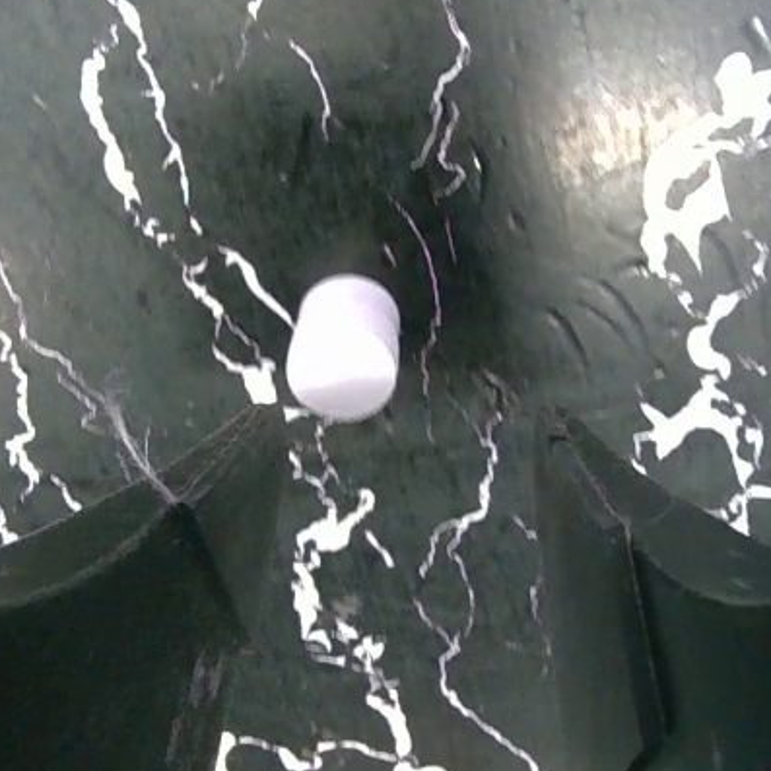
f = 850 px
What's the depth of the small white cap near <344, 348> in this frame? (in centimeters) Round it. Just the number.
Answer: 15
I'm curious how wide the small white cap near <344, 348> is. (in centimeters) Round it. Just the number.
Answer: 2
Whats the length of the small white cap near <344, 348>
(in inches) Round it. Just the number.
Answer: 1
